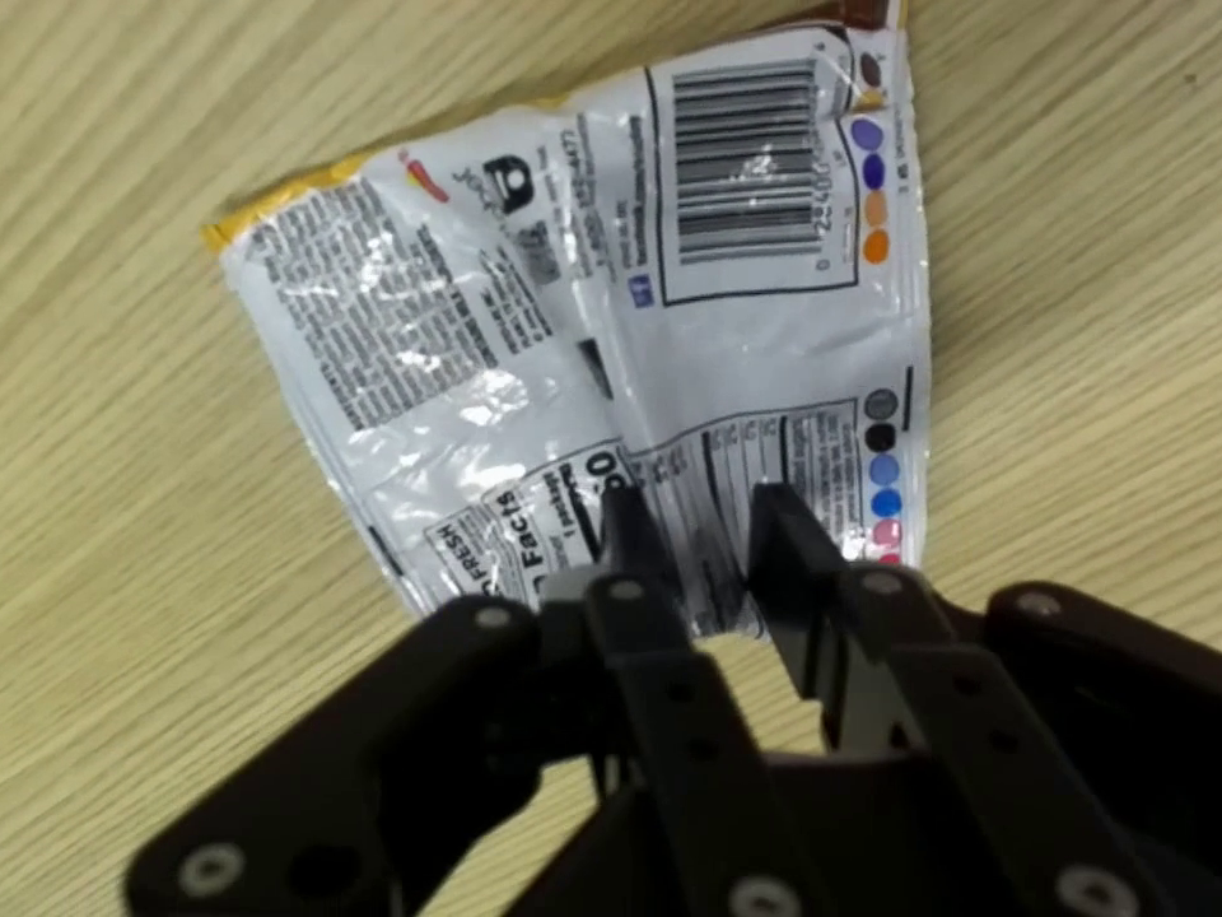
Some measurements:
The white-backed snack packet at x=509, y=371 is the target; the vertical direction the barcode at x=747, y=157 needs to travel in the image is down.
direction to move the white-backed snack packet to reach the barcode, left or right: right
